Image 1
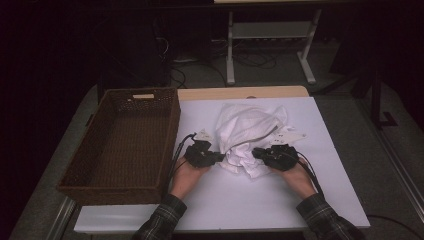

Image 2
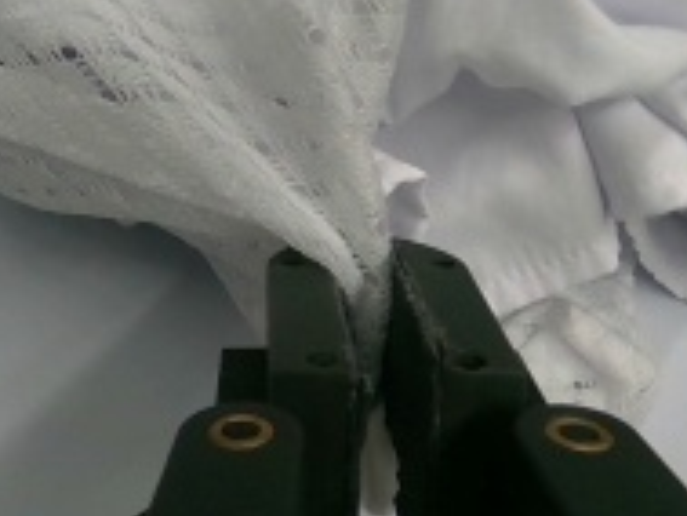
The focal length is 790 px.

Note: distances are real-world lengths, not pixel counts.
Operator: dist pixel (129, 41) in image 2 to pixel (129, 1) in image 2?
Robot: 0.5 centimeters
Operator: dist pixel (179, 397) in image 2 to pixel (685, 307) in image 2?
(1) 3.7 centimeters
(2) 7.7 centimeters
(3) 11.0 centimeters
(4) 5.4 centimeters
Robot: (3)
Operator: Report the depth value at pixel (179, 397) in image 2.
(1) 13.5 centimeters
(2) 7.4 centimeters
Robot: (1)
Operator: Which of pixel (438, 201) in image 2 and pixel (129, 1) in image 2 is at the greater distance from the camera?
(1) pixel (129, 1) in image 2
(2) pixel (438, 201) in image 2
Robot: (2)
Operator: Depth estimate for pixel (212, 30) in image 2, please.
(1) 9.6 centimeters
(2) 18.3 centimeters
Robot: (1)
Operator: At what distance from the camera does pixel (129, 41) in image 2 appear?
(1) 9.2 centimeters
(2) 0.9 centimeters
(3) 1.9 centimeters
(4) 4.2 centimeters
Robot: (1)
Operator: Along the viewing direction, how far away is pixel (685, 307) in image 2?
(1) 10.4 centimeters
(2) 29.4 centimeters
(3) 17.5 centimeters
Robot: (3)
